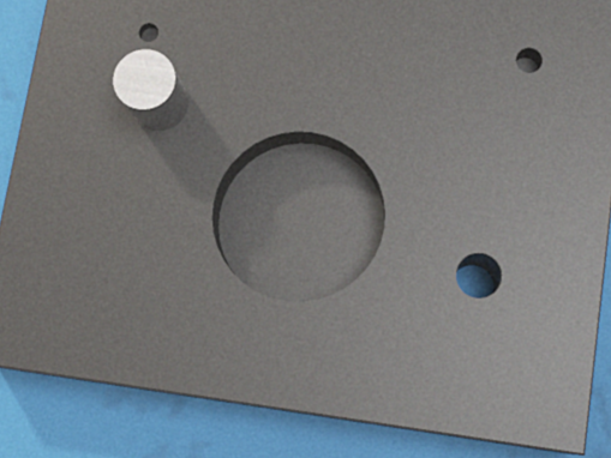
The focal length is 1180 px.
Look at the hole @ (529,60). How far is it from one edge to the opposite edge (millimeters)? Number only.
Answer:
7
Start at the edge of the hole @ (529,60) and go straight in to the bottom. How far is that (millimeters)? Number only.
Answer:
8
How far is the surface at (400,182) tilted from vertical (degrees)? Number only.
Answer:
90
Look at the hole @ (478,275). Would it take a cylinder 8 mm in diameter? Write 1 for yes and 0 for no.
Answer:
1
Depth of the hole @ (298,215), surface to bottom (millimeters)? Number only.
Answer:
12
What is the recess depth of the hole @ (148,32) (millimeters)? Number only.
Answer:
4
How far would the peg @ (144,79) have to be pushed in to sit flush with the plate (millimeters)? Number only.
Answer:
20
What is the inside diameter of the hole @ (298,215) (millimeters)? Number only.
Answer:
42
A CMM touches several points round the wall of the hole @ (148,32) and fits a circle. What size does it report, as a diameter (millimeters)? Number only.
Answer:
5
